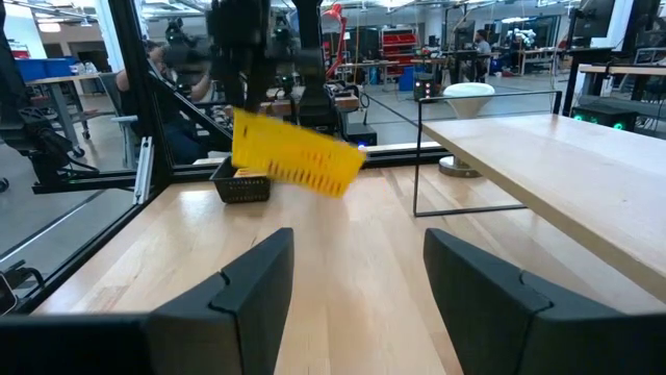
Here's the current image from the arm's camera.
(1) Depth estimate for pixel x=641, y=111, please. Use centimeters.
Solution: about 260.1 cm
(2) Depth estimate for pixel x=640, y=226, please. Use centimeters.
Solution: about 18.2 cm
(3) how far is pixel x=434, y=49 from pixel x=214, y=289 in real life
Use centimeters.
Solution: about 523.6 cm
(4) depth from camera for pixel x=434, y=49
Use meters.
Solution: about 4.715 m
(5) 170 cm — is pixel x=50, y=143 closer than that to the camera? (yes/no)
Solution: yes
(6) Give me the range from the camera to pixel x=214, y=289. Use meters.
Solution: about 0.066 m
